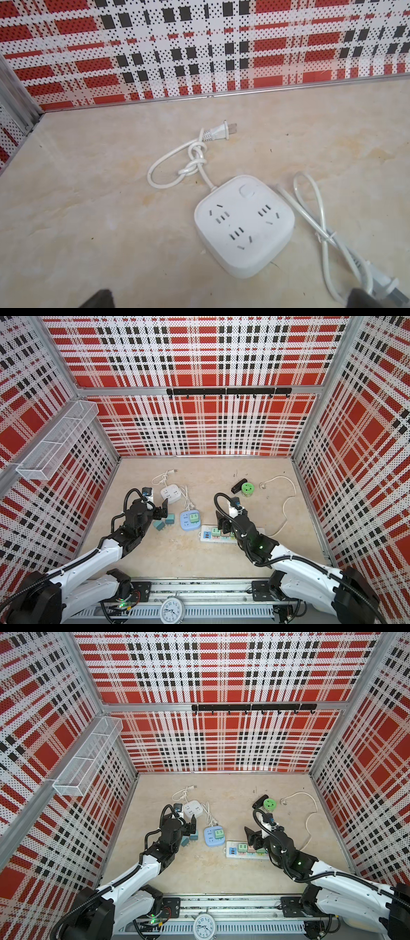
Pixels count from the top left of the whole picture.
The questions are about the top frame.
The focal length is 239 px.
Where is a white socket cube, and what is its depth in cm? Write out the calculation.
Location: (243, 225)
Opposite edges: (212, 254), (274, 192)
Apparent size = sqrt((274 - 212)**2 + (254 - 192)**2) = 88 px
Real size ~ 10.1 cm
Depth = focal length * real size / apparent size = 239 * 10.1 / 88 = 27.4 cm
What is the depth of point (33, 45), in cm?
44.1
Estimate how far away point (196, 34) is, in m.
0.470
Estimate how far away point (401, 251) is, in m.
0.268
